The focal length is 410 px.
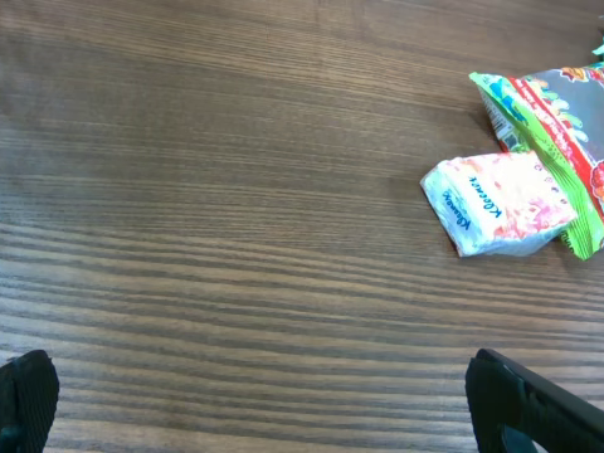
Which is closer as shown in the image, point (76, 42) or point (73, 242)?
point (73, 242)

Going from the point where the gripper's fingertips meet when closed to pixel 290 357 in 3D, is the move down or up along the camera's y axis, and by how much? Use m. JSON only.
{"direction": "down", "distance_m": 0.030}

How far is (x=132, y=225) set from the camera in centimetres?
20.3

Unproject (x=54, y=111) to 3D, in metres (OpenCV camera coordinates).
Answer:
(-0.139, -0.065, 0.217)

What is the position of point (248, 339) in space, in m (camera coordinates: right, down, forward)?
(-0.026, 0.055, 0.197)

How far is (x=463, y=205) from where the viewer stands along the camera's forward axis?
0.774ft

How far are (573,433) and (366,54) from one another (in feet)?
0.942

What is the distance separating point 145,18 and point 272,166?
13.6 centimetres

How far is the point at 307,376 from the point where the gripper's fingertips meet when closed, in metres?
0.111

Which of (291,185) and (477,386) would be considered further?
(291,185)

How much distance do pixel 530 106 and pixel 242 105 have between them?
0.182 m

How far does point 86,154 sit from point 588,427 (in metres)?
0.228

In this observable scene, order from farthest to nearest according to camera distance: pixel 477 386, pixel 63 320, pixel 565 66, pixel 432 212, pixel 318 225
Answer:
pixel 565 66 → pixel 432 212 → pixel 318 225 → pixel 63 320 → pixel 477 386

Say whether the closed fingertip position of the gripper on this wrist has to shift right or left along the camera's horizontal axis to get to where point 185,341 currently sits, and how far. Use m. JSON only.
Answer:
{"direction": "left", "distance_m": 0.046}

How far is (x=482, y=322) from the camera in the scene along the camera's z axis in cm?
23.9

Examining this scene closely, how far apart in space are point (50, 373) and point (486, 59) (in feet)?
1.205

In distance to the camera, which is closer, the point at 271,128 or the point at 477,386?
the point at 477,386

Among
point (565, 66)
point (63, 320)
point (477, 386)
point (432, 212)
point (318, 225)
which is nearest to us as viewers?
point (477, 386)

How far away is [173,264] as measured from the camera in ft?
0.660

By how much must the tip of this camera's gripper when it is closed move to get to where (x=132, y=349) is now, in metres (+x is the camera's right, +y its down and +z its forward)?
(-0.068, 0.022, 0.086)

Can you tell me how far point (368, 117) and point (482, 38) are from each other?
154 millimetres

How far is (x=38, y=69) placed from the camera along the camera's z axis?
224 mm

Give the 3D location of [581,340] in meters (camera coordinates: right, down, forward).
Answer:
(0.164, 0.067, 0.254)

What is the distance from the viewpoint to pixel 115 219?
20.2cm

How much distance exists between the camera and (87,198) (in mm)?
202

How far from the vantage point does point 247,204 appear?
227 mm

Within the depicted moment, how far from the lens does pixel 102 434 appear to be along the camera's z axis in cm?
16.3
